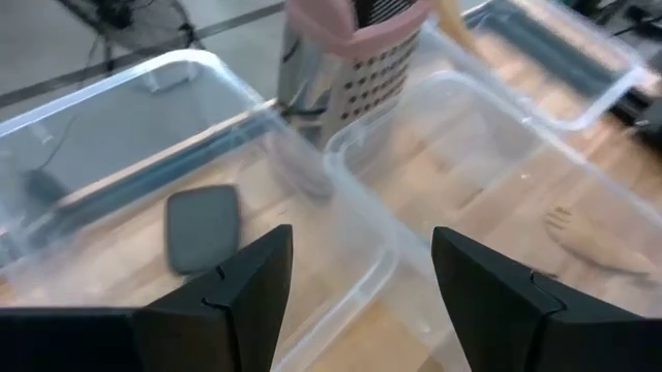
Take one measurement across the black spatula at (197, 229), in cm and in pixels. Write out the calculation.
Real size ~ 7.5 cm
Opposite edges: (165, 233), (240, 225)
Apparent size = sqrt((240 - 165)**2 + (233 - 225)**2) = 75 px
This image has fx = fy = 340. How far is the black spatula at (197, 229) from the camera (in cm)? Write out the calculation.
Distance from the camera = focal length * real size / apparent size = 340 * 7.5 / 75 = 34.0 cm
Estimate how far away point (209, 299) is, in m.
0.062
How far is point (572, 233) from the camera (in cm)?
45.5
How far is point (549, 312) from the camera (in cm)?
5.7
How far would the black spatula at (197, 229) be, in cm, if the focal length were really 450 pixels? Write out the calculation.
Distance from the camera = focal length * real size / apparent size = 450 * 7.5 / 75 = 45.0 cm
